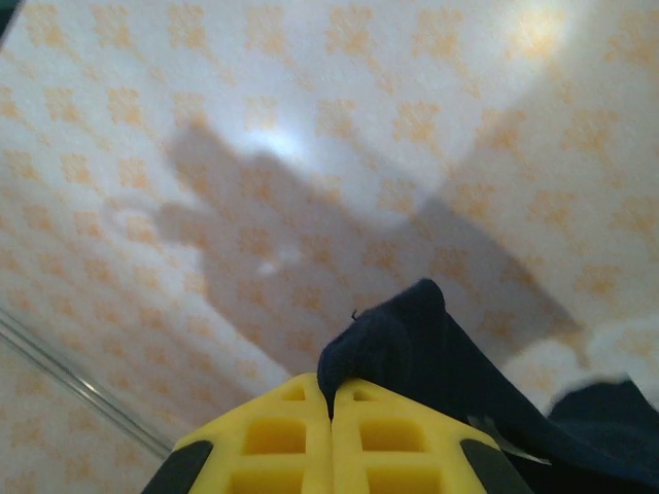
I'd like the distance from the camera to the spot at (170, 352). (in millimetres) 764 millimetres
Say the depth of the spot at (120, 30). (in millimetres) 478 millimetres
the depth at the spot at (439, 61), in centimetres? 42.8 centimetres
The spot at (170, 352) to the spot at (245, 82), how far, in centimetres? 53.2 centimetres
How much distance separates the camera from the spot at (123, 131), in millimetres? 545 millimetres
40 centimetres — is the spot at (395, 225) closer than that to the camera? no
